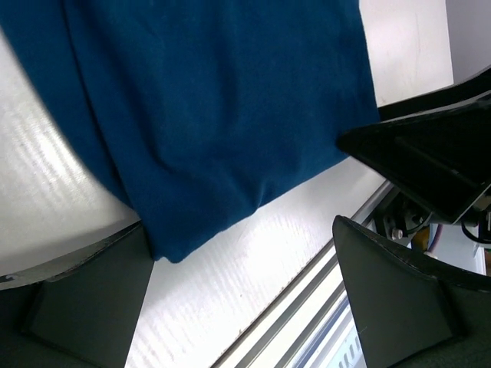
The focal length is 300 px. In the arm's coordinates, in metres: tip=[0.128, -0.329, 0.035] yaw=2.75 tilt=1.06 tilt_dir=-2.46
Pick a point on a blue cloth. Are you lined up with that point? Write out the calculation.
Blue cloth: at (202, 107)
Where the gripper would land if lowered vertically: (233, 221)
Gap right in the picture ≈ -0.015 m
Gap up in the picture ≈ 0.058 m
Picture right, in the arm's axes = (cos(yaw), sin(yaw)) = (cos(2.75), sin(2.75)) = (-0.924, 0.382)
Picture up, in the arm's axes = (-sin(yaw), cos(yaw)) = (-0.382, -0.924)
Move = gap right × picture right + gap up × picture up = -0.015 × (-0.924, 0.382) + 0.058 × (-0.382, -0.924) = (-0.008, -0.059) m
New position = tip + move = (0.128, -0.329) + (-0.008, -0.059) = (0.120, -0.388) m
Length of the move = √((-0.008)² + (-0.059)²) = 0.060 m
Lined up (within 0.02 m)? 0.060 ≥ 0.02, so no
